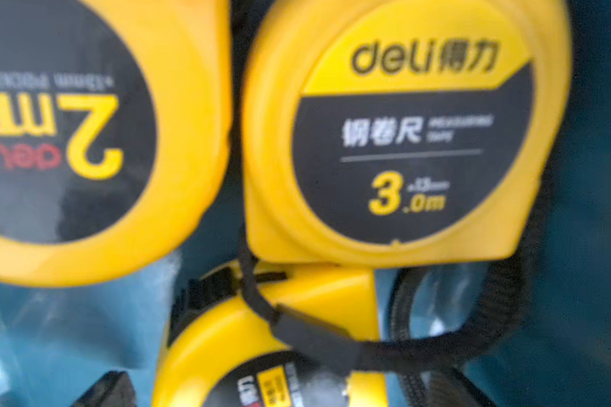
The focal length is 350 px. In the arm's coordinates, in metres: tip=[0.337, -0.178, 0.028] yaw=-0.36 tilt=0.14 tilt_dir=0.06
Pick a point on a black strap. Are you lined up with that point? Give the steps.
Black strap: at (326, 347)
Going straight down, the gripper lands at: (267, 382)
Error right in the image ≈ 0.009 m
Error up in the image ≈ 0.032 m
Image right, in the arm's axes = (cos(yaw), sin(yaw)) = (cos(-0.36), sin(-0.36)) = (0.936, -0.352)
Image up, in the arm's axes = (-sin(yaw), cos(yaw)) = (0.352, 0.936)
Move = error right * image right + error up * image up = 0.009 * (0.936, -0.352) + 0.032 * (0.352, 0.936) = (0.020, 0.027) m
Goal = tip + move = (0.337, -0.178) + (0.020, 0.027) = (0.357, -0.151) m
Distance to move = sqrt(0.020^2 + 0.027^2) = 0.034 m
Lined up (within 0.02 m)? 0.034 >= 0.02, so no
